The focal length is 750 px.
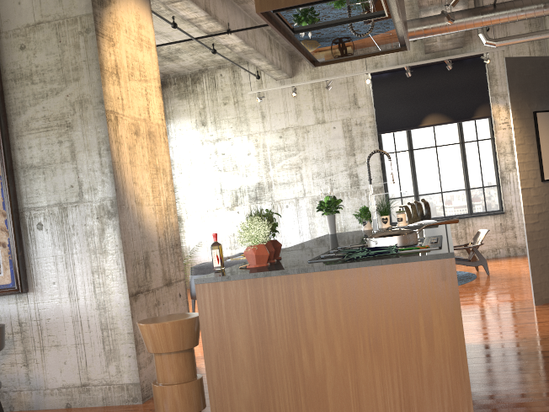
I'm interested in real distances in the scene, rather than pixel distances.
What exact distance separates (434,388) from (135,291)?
152 inches

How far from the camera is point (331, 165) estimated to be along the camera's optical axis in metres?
17.4

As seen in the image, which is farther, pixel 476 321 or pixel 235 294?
pixel 476 321

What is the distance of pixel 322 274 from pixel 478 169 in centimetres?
1400

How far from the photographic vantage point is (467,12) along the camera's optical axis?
12610mm

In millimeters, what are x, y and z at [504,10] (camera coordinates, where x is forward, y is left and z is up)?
(12454, -3733, 3171)

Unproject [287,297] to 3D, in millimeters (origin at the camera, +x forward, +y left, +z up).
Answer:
(3572, -62, -440)

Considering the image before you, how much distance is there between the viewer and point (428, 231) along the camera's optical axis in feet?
18.8

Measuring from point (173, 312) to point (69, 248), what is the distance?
1.39 metres

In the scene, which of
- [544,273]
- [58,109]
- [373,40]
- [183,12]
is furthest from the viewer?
[183,12]

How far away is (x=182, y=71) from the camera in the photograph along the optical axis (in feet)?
59.2

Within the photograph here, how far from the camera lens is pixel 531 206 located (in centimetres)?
957

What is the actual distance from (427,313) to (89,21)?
4494 millimetres

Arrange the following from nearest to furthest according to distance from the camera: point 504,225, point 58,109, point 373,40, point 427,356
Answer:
point 427,356 → point 373,40 → point 58,109 → point 504,225

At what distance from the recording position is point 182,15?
1120 centimetres

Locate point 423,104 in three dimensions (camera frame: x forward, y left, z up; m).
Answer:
(16.92, -3.30, 2.27)

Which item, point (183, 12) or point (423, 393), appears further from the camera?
point (183, 12)

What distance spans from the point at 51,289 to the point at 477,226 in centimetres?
1192

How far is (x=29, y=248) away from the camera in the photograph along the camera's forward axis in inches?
267

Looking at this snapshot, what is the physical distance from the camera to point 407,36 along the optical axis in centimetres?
466

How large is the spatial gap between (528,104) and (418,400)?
7.05m

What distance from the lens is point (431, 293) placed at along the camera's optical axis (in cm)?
342

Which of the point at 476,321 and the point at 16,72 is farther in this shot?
the point at 476,321
